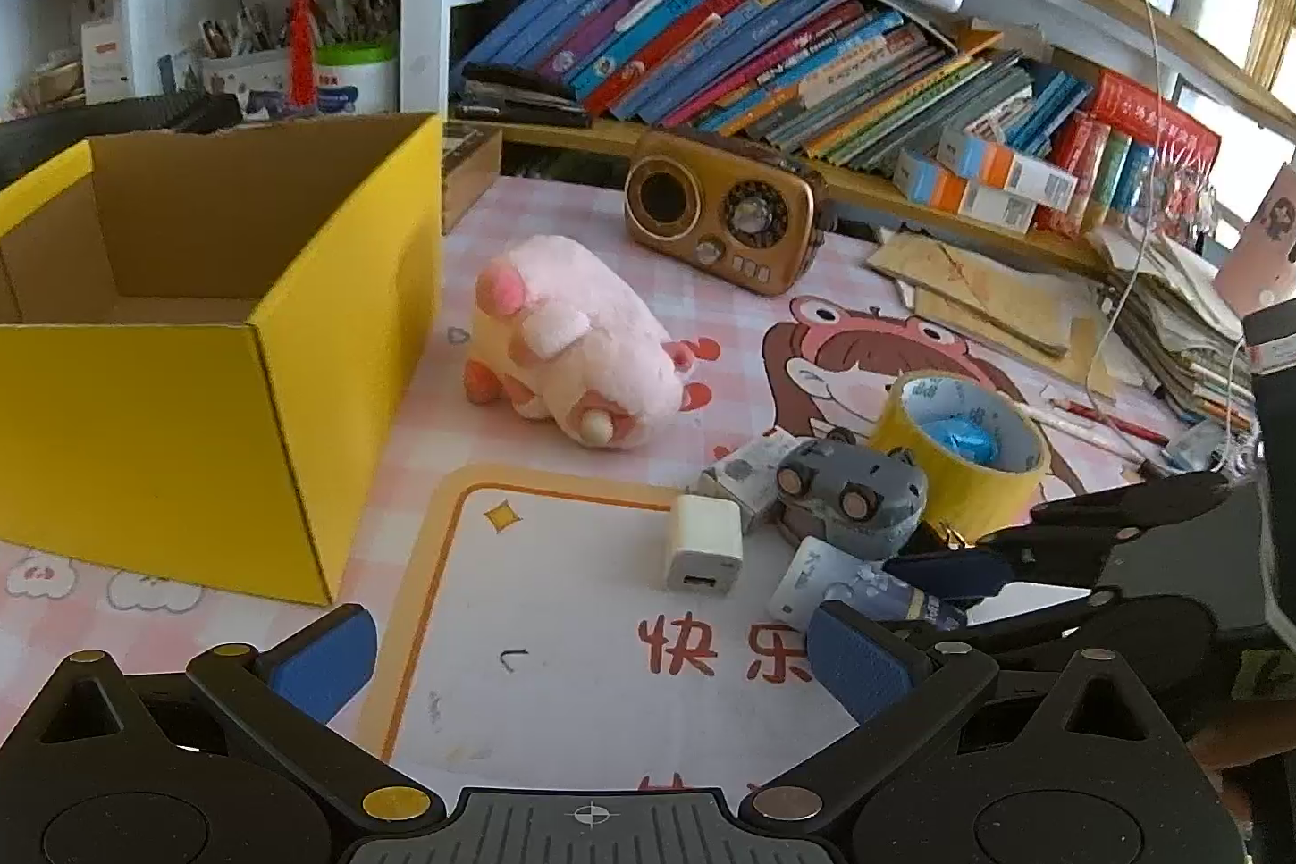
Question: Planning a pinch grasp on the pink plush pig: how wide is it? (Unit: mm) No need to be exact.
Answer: 98 millimetres

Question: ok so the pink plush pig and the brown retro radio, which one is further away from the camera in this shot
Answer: the brown retro radio

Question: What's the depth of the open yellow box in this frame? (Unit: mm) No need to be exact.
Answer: 163 millimetres

